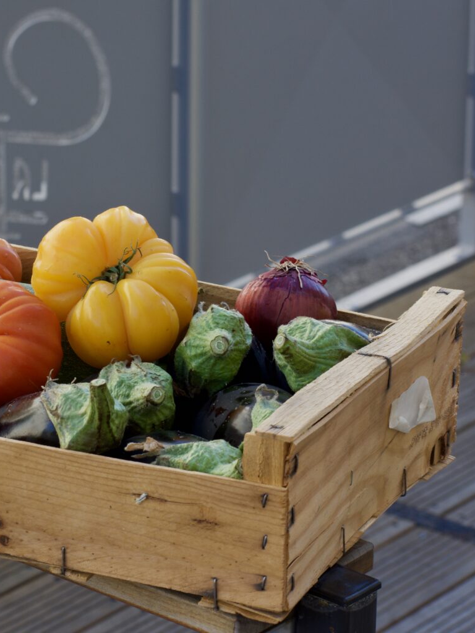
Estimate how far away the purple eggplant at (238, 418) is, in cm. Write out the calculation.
Edge pixels: (194, 432), (291, 394)
True size ~ 6.7 cm
Apparent size = sqrt((291 - 194)**2 + (432 - 394)**2) = 104 px
Focal length ~ 3240 px
Depth = focal length * true size / apparent size = 3240 * 6.7 / 104 = 208.7 cm
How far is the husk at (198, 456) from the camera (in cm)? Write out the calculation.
Edge pixels: (158, 451), (240, 464)
True size ~ 5.3 cm
Apparent size = sqrt((240 - 158)**2 + (464 - 451)**2) = 83 px
Depth = focal length * true size / apparent size = 3240 * 5.3 / 83 = 206.9 cm
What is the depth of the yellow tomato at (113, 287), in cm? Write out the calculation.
Edge pixels: (69, 218), (162, 358)
True size ~ 11.1 cm
Apparent size = sqrt((162 - 69)**2 + (358 - 218)**2) = 168 px
Depth = focal length * true size / apparent size = 3240 * 11.1 / 168 = 214.1 cm
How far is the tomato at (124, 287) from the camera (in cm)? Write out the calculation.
Edge pixels: (68, 218), (162, 358)
True size ~ 11.1 cm
Apparent size = sqrt((162 - 68)**2 + (358 - 218)**2) = 169 px
Depth = focal length * true size / apparent size = 3240 * 11.1 / 169 = 212.8 cm
